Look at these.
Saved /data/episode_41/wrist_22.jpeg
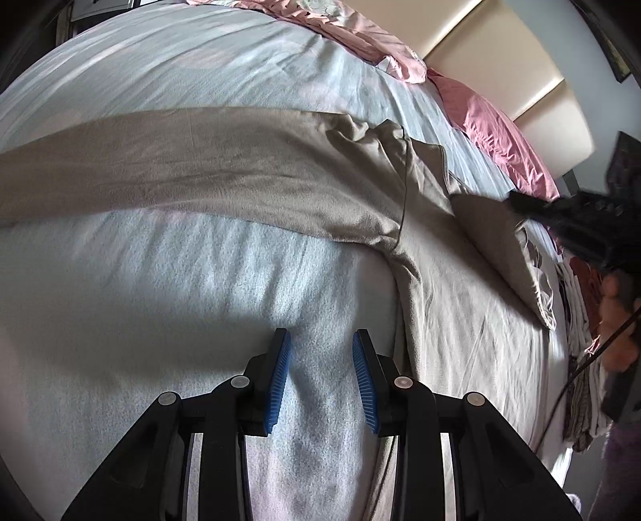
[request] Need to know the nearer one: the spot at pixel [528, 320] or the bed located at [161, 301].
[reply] the bed located at [161, 301]
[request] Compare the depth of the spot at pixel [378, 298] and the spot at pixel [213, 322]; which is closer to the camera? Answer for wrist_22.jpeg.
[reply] the spot at pixel [213, 322]
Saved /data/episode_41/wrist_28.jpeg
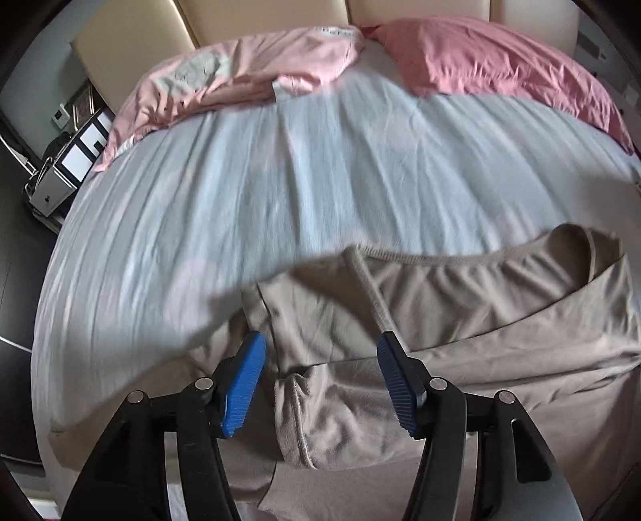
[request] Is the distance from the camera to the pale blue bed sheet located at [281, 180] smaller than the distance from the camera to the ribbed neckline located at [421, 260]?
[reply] no
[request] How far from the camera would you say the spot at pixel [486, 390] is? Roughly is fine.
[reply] 12 centimeters
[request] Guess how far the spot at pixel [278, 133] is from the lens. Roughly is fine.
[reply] 27 centimeters
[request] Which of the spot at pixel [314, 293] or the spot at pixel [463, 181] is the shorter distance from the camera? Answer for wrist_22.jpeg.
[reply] the spot at pixel [314, 293]
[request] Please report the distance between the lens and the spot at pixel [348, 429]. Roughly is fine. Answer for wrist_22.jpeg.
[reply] 11 centimeters
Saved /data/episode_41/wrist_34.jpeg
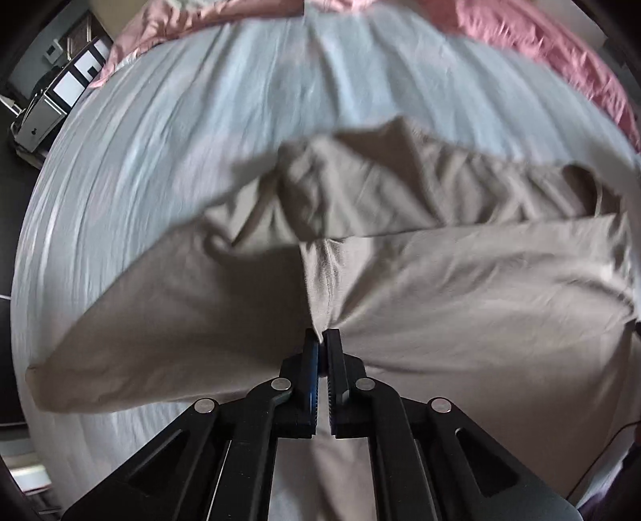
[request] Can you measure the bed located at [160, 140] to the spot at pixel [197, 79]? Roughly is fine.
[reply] 10 centimeters
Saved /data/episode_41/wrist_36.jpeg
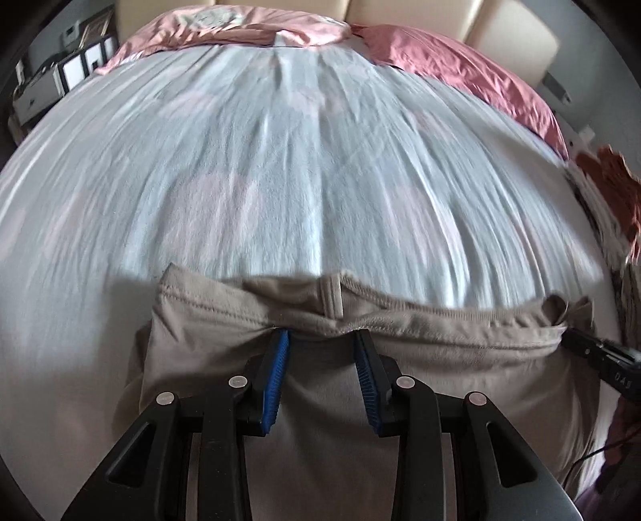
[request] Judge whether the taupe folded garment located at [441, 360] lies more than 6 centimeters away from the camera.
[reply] yes
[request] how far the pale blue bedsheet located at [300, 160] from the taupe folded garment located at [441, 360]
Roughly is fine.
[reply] 17 centimeters
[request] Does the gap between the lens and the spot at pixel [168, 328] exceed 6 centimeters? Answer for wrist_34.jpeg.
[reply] yes
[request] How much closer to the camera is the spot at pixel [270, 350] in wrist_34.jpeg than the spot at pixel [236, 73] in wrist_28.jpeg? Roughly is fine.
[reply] 22 centimeters
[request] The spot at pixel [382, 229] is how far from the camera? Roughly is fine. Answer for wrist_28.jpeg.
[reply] 19 centimeters
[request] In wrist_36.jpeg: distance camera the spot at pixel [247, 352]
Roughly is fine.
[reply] 11 centimeters
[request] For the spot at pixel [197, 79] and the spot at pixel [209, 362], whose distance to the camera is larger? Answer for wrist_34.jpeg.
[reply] the spot at pixel [197, 79]
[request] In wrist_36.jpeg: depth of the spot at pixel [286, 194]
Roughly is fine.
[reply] 16 centimeters
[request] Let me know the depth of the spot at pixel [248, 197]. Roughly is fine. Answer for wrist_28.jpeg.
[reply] 23 centimeters
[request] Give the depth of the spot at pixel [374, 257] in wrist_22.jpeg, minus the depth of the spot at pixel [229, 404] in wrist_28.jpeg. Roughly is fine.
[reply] 9 centimeters
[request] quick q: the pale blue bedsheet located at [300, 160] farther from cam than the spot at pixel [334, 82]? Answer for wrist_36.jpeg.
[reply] no
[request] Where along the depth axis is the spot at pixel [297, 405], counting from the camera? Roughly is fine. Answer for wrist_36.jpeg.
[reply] 10 centimeters
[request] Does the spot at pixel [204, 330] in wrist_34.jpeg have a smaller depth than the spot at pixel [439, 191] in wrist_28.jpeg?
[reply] yes
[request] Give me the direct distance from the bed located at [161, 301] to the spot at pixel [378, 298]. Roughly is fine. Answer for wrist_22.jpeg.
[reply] 12 centimeters
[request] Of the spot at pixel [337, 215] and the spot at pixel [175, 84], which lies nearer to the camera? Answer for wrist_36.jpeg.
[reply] the spot at pixel [337, 215]
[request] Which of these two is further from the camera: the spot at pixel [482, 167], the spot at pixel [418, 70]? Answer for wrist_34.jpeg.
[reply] the spot at pixel [418, 70]
